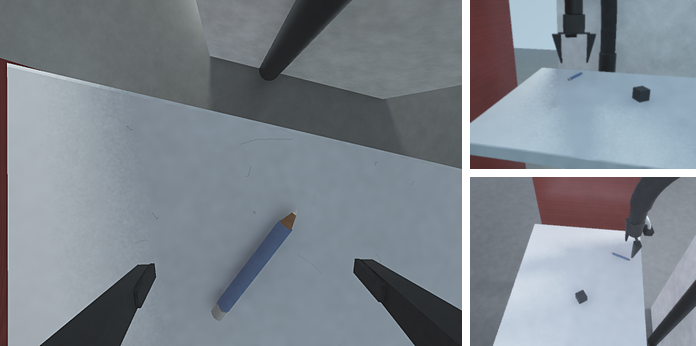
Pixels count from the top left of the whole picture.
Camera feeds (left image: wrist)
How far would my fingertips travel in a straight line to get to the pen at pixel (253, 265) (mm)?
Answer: 46 millimeters away.
